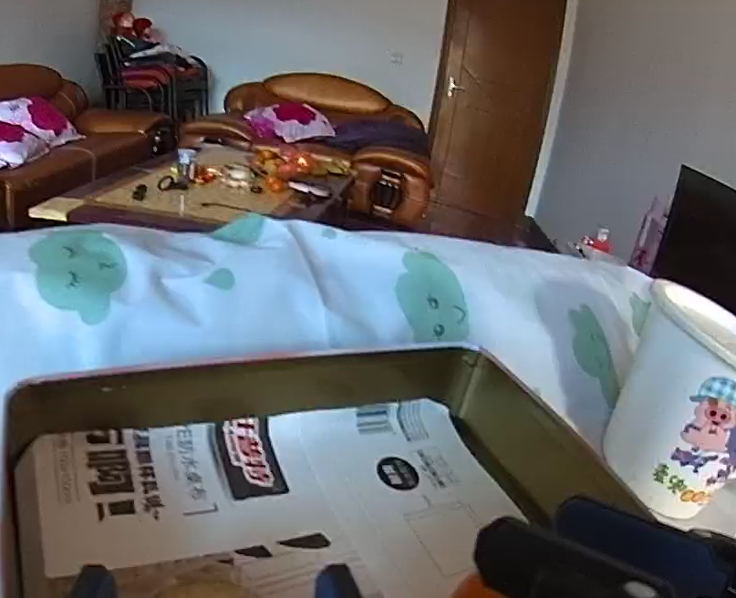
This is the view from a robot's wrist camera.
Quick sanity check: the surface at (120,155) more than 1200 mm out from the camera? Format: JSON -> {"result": true}
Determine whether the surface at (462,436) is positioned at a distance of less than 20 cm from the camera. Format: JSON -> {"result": false}
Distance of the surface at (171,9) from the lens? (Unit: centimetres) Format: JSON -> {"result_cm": 389.1}
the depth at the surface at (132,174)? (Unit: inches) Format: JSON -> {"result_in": 73.8}
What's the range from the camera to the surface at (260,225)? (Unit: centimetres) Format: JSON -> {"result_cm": 30.0}
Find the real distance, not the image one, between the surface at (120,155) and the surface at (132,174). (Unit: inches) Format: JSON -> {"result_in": 42.4}
